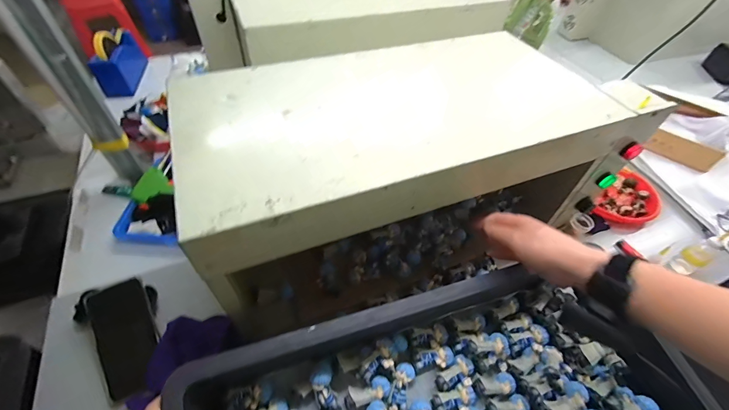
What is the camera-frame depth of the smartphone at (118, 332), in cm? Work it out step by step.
Edge pixels: (113, 284), (142, 389)
Actual size parallel to the image plane ≈ 15.5 cm
Size in pixels = √((142 - 113)² + (389 - 284)²) = 109 px
Focal length ≈ 330 px
Depth = focal length × actual size / size in pixels = 330 × 15.5 / 109 = 46.9 cm
